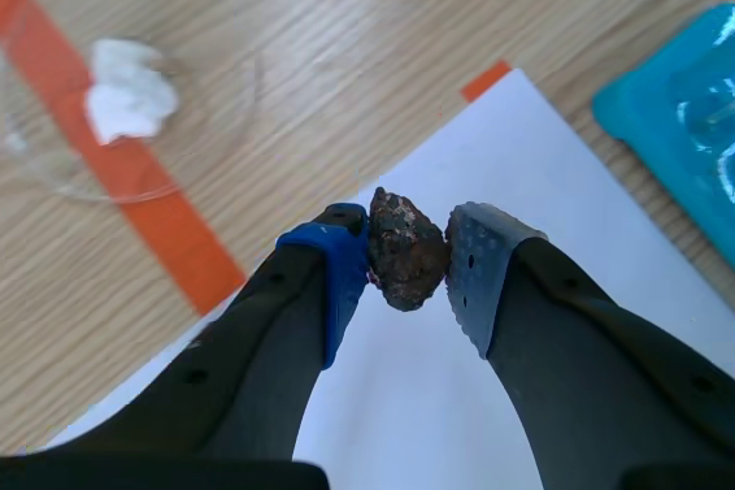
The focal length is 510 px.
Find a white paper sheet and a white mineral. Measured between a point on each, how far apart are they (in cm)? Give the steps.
White paper sheet: at (464, 412), depth ≈ 16.3 cm
White mineral: at (127, 100), depth ≈ 16.2 cm
Difference across the image ≈ 14.6 cm
Depth difference = 16.3 - 16.2 = 0.1 cm
Total distance = sqrt(difference across the image^2 + depth difference^2) = sqrt(14.6^2 + 0.1^2) = 14.6 cm
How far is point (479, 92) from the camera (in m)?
0.18
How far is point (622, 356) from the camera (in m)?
0.08
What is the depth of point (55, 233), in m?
0.17
